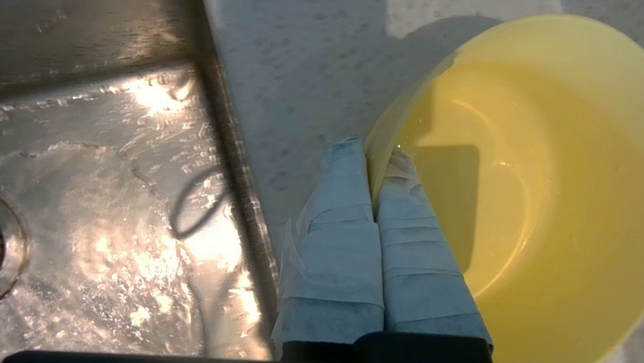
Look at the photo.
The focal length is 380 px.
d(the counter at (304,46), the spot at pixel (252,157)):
5.2 cm
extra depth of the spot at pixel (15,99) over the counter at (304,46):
17.5 cm
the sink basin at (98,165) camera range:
35.3 cm
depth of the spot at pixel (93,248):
35.7 cm
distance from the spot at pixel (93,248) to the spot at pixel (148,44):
19.5 cm
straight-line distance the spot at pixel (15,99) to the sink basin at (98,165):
8.6 cm
